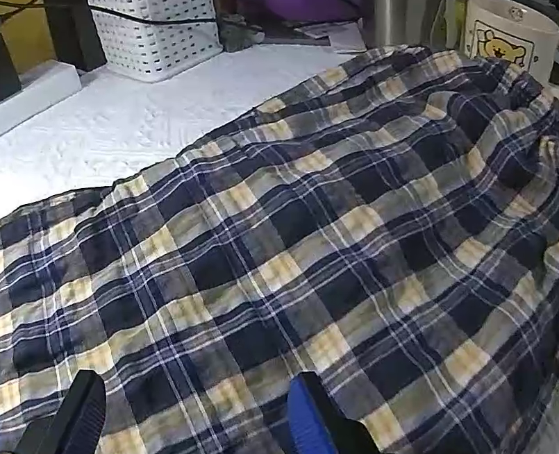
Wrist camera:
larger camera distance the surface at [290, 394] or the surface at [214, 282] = surface at [214, 282]
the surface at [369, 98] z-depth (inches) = 10.6
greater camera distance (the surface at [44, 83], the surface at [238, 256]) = surface at [44, 83]
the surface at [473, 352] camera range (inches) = 6.3
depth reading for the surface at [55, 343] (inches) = 6.6
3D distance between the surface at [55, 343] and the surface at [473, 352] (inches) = 7.2
